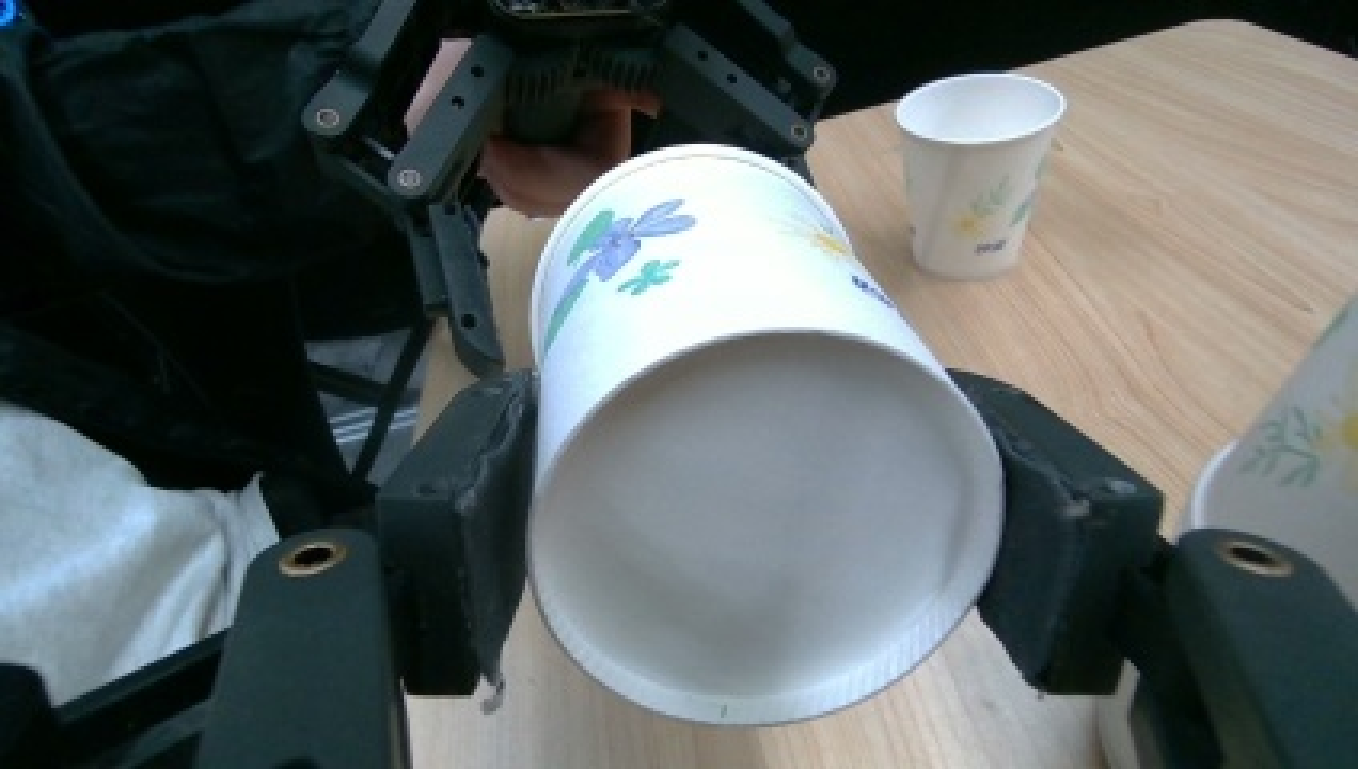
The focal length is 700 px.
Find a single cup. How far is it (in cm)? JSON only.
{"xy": [975, 168], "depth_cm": 30.5}
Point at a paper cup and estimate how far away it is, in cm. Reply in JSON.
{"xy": [754, 482], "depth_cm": 7.6}
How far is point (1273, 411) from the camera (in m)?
0.119
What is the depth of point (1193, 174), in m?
0.381
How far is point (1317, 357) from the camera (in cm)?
10.9
